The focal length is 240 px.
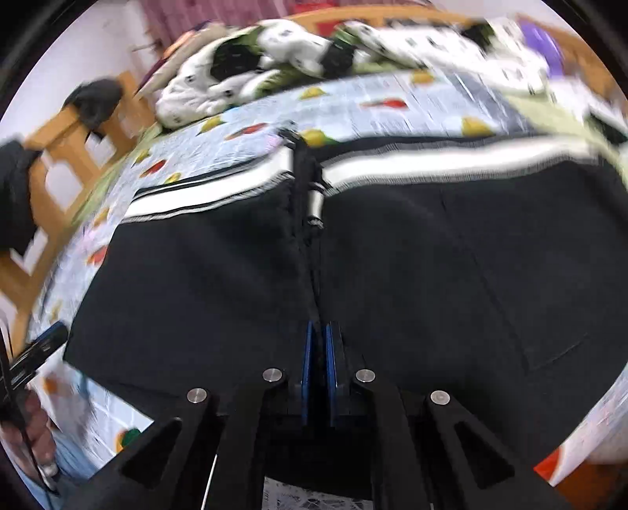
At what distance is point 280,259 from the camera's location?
15.9cm

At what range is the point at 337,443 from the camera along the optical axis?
0.301ft

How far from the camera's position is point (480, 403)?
8.7cm

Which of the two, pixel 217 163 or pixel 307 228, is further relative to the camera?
pixel 217 163

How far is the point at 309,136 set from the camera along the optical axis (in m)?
0.293

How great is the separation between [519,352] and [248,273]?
177mm

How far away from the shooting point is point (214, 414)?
6.1 cm

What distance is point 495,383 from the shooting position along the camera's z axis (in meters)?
0.089

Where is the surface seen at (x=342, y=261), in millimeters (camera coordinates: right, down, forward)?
(15, -4, 152)

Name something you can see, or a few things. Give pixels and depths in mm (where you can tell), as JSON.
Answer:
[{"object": "crumpled white spotted quilt", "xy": [243, 71], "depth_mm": 441}, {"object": "wooden bed rail", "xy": [59, 149]}]

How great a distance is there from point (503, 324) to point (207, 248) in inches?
8.42

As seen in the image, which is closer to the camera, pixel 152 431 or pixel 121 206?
pixel 152 431

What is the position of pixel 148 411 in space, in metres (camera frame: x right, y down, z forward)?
(-0.122, 0.104, 0.119)

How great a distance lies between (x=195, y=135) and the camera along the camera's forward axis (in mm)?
450

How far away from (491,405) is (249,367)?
0.445ft

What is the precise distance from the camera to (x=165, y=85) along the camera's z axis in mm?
507

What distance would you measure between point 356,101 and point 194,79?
499 millimetres

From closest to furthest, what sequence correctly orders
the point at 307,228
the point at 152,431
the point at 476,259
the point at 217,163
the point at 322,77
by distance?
1. the point at 152,431
2. the point at 476,259
3. the point at 307,228
4. the point at 217,163
5. the point at 322,77
